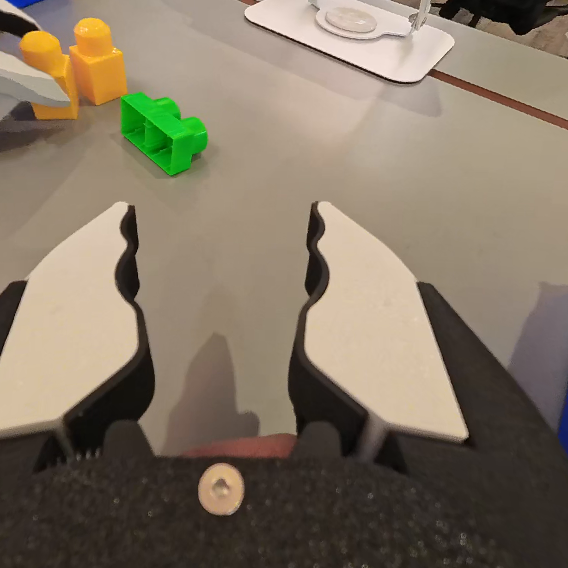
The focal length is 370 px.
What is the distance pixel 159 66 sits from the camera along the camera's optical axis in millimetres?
323

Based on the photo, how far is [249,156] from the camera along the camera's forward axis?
0.281 m

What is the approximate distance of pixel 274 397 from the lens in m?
0.193

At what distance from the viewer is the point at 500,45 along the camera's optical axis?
0.474 m

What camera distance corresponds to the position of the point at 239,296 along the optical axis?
0.216 m

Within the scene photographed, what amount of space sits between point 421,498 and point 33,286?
0.084m

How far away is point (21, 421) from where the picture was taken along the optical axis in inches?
2.30

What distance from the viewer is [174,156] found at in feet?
0.780

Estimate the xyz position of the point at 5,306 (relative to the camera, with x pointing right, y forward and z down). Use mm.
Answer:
(-62, 75, 5)

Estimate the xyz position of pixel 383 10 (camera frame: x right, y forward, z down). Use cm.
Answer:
(12.7, 46.8, -36.3)

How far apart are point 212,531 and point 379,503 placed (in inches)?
0.85

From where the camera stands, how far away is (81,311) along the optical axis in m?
0.076

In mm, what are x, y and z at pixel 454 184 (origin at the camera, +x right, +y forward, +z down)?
(129, 309, -82)

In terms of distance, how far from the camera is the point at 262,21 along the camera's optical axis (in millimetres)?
402
